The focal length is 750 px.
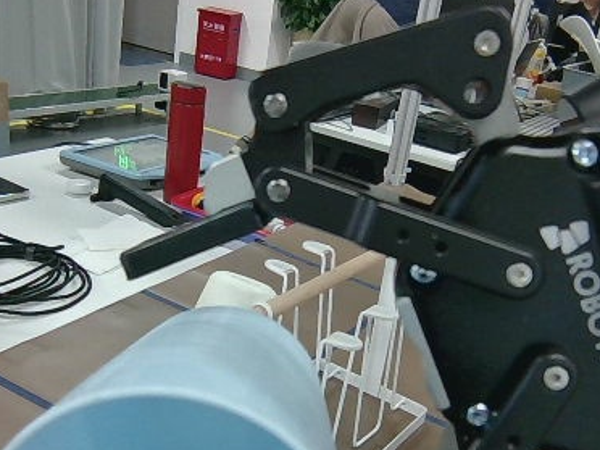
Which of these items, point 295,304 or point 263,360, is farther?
point 295,304

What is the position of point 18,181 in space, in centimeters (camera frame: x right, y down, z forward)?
(-52.5, -8.1, 140.4)

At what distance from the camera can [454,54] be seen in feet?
0.549

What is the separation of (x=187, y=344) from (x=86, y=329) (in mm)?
665

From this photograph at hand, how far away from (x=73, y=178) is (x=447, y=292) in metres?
1.384

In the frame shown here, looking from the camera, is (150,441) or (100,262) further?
(100,262)

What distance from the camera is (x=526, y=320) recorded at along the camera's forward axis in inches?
6.73

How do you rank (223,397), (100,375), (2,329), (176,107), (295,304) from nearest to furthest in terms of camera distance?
(223,397) → (100,375) → (295,304) → (2,329) → (176,107)

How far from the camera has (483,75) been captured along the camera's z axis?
0.167 m

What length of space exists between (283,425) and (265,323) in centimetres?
6.6

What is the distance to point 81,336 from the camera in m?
0.787

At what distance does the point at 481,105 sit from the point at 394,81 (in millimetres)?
20

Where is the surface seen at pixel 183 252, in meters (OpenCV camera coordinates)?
(-0.028, 0.007, 0.179)

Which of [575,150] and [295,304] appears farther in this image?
[295,304]

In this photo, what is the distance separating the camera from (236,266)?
39.67 inches

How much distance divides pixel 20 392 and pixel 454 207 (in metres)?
0.604

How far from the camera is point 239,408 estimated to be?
13.9cm

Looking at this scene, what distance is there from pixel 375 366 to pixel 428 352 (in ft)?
1.894

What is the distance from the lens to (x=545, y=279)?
16.8 cm

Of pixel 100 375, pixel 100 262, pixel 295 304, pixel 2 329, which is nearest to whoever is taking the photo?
pixel 100 375

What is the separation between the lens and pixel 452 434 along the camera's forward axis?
190 millimetres

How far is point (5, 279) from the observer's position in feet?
3.381

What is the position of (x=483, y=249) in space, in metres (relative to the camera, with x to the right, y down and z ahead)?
(0.040, 0.005, 0.165)
